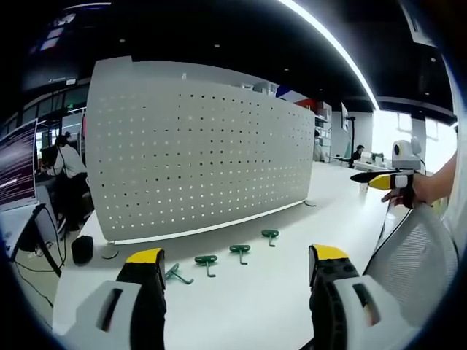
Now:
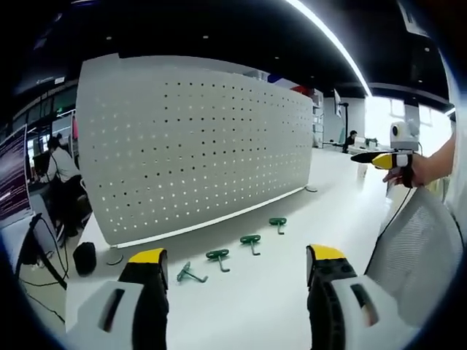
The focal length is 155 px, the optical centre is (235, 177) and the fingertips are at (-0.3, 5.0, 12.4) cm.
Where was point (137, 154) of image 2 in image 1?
[139, 158]
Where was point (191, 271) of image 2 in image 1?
[179, 273]
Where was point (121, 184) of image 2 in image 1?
[122, 185]
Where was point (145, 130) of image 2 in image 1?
[148, 137]
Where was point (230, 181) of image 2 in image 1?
[227, 191]
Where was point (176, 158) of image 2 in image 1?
[175, 165]
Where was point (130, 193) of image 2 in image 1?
[130, 195]
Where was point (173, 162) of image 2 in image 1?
[172, 169]
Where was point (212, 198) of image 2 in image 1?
[207, 206]
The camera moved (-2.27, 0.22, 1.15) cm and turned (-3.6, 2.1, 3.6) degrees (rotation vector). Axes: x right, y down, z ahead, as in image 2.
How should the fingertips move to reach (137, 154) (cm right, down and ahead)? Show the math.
Same point in image 1: (139, 158)
Lens distortion: too large to triangulate
Depth by eye: about 24.9 cm
Right of the camera: about -18.7 cm
Down from the camera: about -4.5 cm
Offset = (right, down, depth) - fingertips = (-18.7, -4.5, 24.9) - (-0.3, 5.0, 12.4) = (-18.4, -9.5, 12.5) cm
If I closed now, would that point be between the fingertips? no
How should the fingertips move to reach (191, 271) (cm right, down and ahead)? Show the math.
Same point in image 1: (179, 273)
Lens distortion: too large to triangulate
Depth by eye: about 23.3 cm
Right of the camera: about -7.9 cm
Down from the camera: about 16.9 cm
Offset = (right, down, depth) - fingertips = (-7.9, 16.9, 23.3) - (-0.3, 5.0, 12.4) = (-7.6, 11.9, 10.9) cm
If I closed now, would that point be between the fingertips? no
